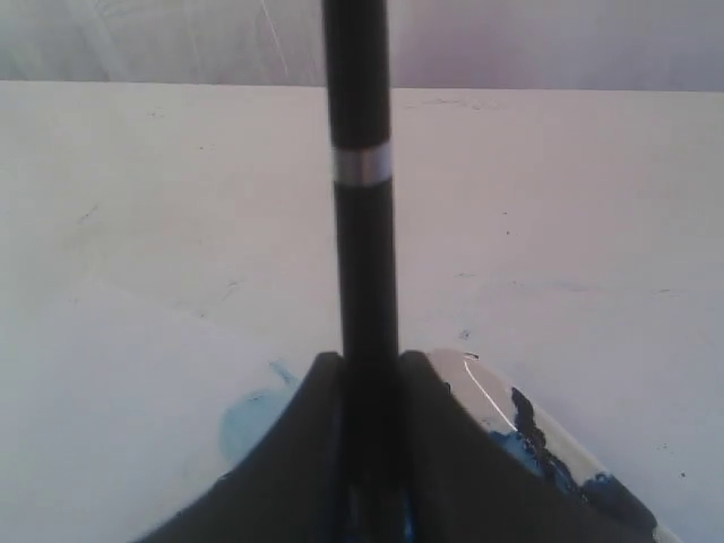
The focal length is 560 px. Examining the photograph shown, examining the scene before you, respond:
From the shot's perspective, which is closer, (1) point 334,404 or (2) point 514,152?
(1) point 334,404

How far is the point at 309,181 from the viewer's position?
0.532m

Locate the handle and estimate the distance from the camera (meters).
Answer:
(359, 225), 0.091 meters

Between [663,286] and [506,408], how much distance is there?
146mm

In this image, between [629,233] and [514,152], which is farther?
[514,152]

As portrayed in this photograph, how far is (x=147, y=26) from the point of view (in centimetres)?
84.0

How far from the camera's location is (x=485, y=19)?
23.80 inches

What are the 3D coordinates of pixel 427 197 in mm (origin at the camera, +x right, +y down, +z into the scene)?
(57, -43, 477)

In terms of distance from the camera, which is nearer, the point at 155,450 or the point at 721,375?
the point at 721,375

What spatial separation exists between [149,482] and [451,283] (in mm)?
228

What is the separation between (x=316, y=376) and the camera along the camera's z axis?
0.345ft

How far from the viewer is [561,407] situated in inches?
12.21

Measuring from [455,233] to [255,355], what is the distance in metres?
0.178

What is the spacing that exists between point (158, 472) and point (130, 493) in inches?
0.70

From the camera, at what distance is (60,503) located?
32.5 centimetres

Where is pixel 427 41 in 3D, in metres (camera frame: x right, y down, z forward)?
(0.077, -0.239, 0.651)

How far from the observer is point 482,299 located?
381mm

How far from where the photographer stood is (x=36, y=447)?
14.10 inches
